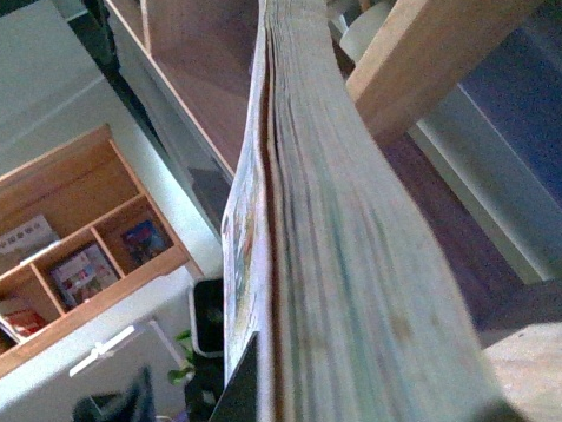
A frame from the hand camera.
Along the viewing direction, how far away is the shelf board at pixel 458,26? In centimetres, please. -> 36.7 centimetres
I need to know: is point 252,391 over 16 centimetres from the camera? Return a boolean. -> false
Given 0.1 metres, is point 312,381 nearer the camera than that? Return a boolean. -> true
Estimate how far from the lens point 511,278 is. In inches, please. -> 31.2 inches
